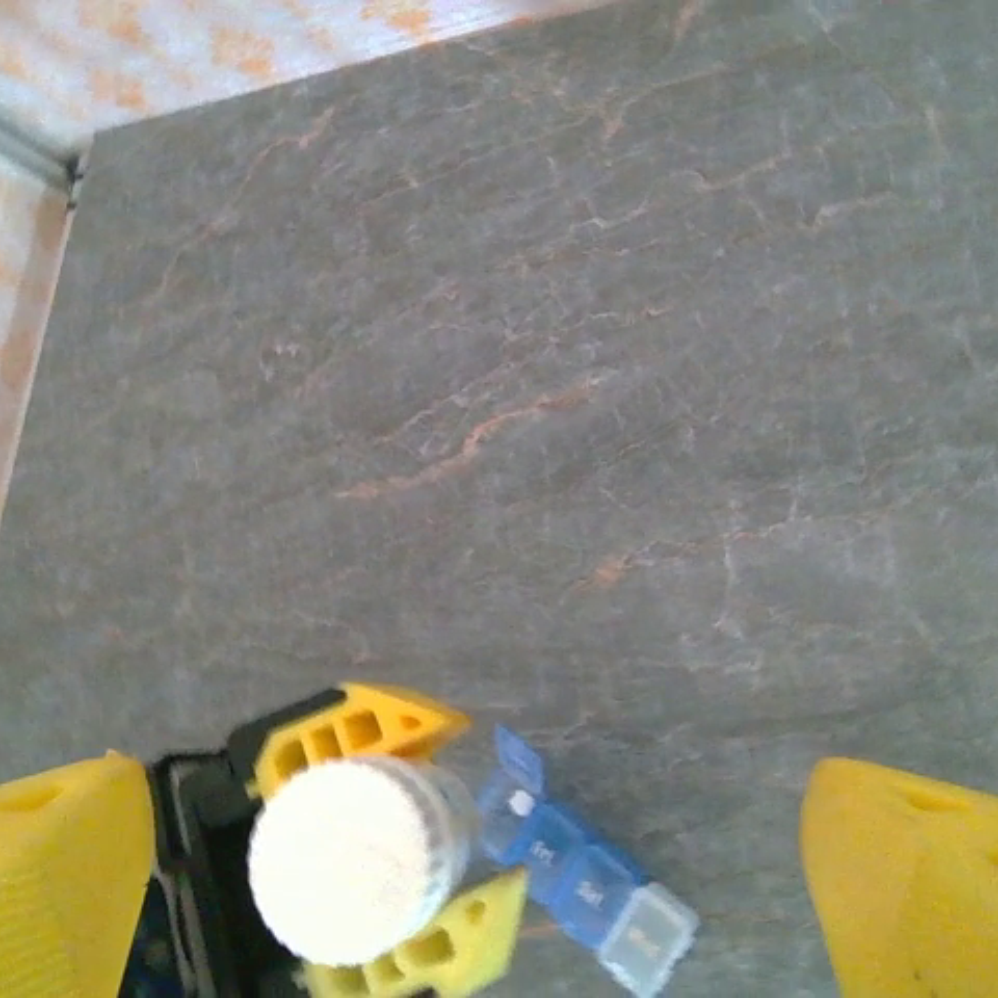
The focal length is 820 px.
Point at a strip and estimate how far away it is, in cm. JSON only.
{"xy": [601, 897], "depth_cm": 36.5}
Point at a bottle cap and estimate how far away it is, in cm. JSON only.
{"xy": [352, 861], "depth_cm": 17.2}
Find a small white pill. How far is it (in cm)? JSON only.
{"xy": [518, 799], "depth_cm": 40.9}
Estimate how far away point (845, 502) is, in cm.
37.0
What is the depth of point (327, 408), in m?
0.533
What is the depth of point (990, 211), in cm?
36.6
